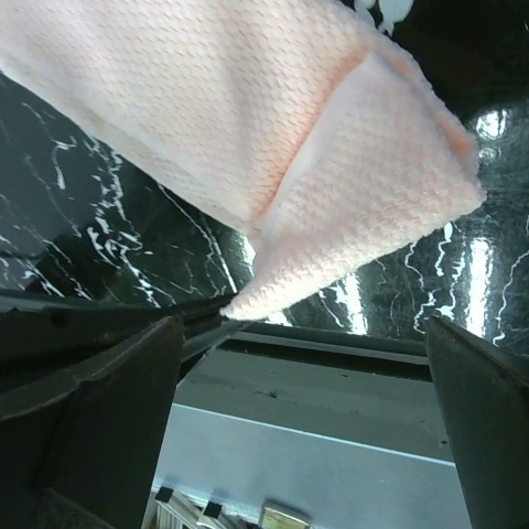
How long is a straight line from the fingertips to the towel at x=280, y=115?
Options: 19.2 centimeters | 9.1 centimeters
9.1 centimeters
